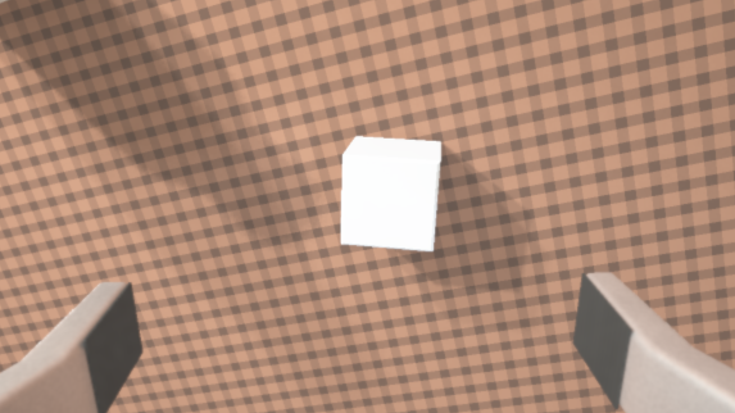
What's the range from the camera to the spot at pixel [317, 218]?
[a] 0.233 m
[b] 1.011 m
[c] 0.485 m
a
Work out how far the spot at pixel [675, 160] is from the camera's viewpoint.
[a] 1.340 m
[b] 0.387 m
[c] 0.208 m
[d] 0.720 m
c
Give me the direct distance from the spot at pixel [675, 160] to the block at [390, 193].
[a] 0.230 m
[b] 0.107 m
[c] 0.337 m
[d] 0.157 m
b
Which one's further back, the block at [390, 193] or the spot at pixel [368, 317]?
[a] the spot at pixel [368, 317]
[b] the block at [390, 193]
a
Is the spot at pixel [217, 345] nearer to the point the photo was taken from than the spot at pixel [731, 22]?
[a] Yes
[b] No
b
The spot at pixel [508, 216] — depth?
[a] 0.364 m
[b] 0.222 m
b
